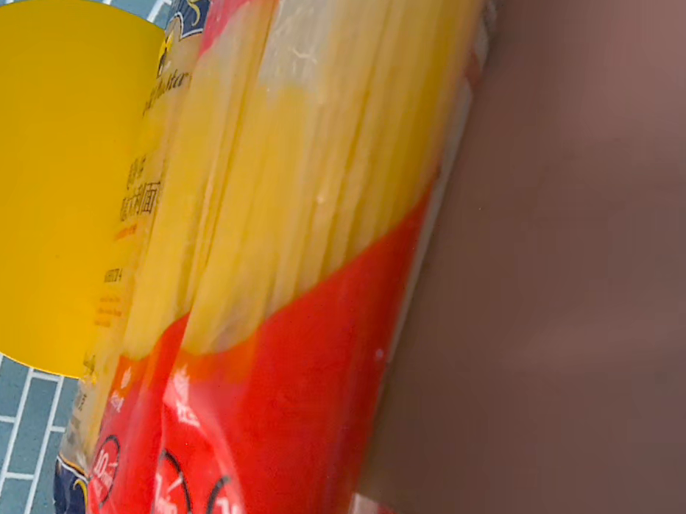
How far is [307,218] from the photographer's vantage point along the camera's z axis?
0.077 meters

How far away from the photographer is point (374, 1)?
80mm

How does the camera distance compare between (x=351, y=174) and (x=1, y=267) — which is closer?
(x=351, y=174)

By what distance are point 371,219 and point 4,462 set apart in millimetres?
718

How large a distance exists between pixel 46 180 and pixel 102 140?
37mm

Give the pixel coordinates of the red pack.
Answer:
(283, 442)

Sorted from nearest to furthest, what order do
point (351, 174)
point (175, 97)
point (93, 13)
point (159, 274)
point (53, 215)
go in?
point (351, 174) < point (159, 274) < point (175, 97) < point (53, 215) < point (93, 13)

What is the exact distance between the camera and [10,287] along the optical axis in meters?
0.230

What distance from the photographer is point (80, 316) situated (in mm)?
247

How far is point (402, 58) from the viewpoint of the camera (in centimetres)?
7.8

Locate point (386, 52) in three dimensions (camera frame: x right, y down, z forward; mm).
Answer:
(6, -28, 78)

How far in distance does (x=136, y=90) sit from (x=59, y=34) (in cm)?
4.7

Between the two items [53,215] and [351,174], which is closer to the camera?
[351,174]

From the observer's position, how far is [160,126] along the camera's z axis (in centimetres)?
22.7

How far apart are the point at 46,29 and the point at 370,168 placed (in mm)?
262

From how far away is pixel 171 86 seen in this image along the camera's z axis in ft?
0.748

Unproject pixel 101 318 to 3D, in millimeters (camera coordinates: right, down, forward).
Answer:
(-116, 28, 223)

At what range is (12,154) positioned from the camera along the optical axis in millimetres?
236
